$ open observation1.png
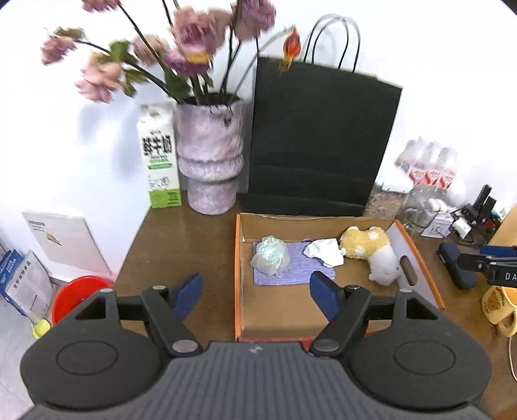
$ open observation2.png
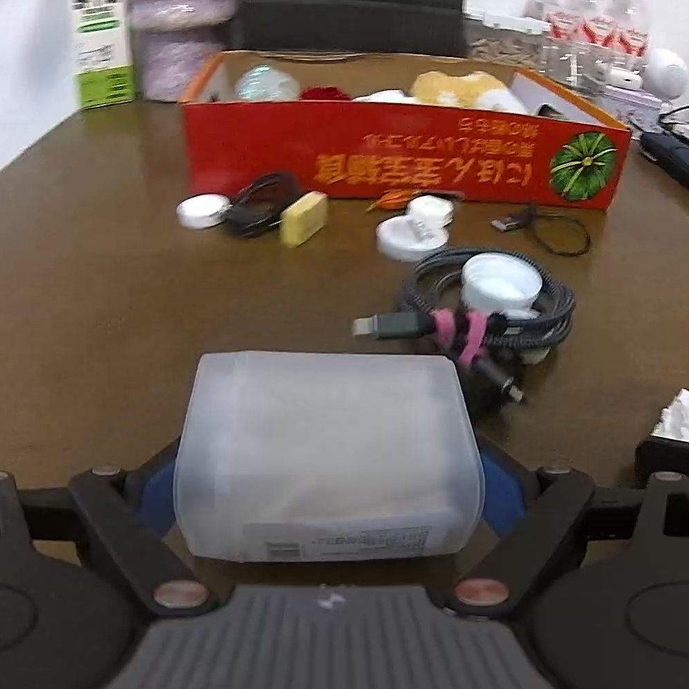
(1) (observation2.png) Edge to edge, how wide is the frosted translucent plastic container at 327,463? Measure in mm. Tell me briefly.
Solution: I'd put it at 76 mm.
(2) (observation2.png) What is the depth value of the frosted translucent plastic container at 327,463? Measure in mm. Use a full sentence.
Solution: The camera is 123 mm from the frosted translucent plastic container at 327,463.
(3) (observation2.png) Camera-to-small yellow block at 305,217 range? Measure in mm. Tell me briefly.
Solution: About 287 mm from the camera.
